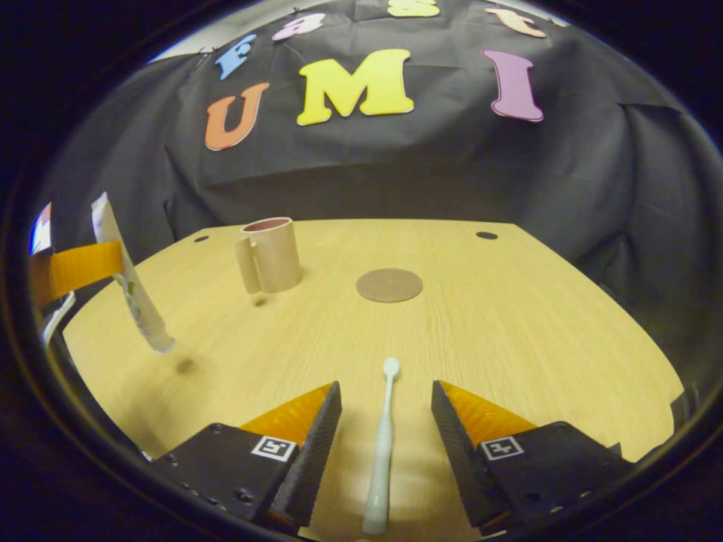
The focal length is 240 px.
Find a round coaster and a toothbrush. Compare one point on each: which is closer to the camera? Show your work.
Round coaster: pixel (385, 284), depth ≈ 34.0 cm
Toothbrush: pixel (382, 452), depth ≈ 11.4 cm
Depths: 11.4 < 34.0
Answer: toothbrush
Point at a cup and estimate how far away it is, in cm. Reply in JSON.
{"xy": [265, 247], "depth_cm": 28.6}
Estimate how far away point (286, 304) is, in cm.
29.5
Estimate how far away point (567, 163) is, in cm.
48.0
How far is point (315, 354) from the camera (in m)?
0.214
